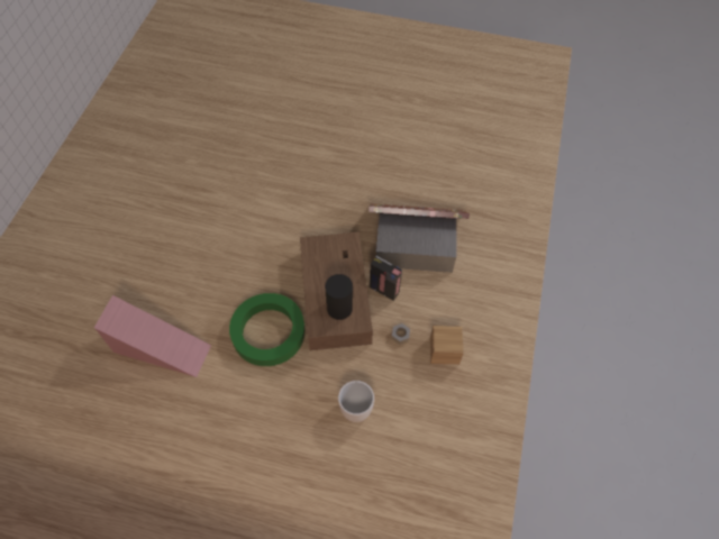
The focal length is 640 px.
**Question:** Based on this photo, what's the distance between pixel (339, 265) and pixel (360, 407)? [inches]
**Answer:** 8.5

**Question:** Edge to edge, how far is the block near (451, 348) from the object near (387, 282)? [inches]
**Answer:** 3.2

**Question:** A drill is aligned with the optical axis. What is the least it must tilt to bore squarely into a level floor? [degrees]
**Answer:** 31

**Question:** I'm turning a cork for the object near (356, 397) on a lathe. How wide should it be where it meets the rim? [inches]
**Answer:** 1.8

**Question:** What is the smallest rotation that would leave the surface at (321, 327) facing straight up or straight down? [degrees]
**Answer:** 0

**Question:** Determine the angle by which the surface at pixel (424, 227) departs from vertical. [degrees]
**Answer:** 90

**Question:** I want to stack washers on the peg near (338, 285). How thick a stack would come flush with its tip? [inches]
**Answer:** 2.6

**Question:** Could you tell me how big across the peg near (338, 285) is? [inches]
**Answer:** 1.5

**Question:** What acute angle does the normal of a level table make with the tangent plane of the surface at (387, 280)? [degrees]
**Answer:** 1

